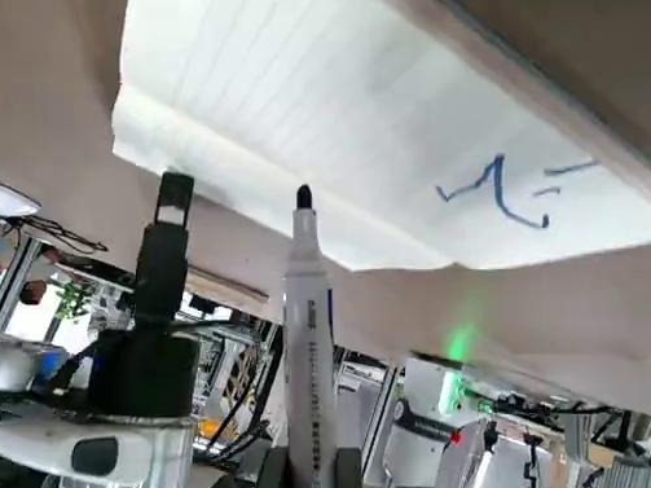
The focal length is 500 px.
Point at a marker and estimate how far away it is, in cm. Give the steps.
Pixel: (309, 396)
Opposite edges: (286, 393), (332, 392)
Size in pixels = sqrt((332 - 286)^2 + (393 - 392)^2) = 46 px
Actual size ≈ 1.3 cm
Depth = focal length * actual size / size in pixels = 500 * 1.3 / 46 = 14.1 cm
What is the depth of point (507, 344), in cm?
59.4
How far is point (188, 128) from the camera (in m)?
0.248
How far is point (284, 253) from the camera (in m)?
0.511
